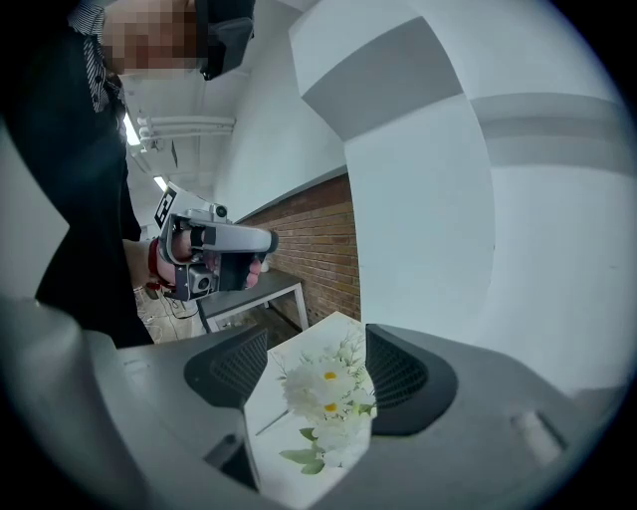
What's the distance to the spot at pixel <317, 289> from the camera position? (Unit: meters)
Its depth is about 1.14 m.

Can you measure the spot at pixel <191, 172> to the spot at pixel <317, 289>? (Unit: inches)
It's about 163 in.

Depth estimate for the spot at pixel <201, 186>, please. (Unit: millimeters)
Depth: 3635 mm.

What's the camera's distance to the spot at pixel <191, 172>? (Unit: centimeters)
It's about 278 cm away.

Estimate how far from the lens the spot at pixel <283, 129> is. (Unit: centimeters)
Approximately 76 cm.

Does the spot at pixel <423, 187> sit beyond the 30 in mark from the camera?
no

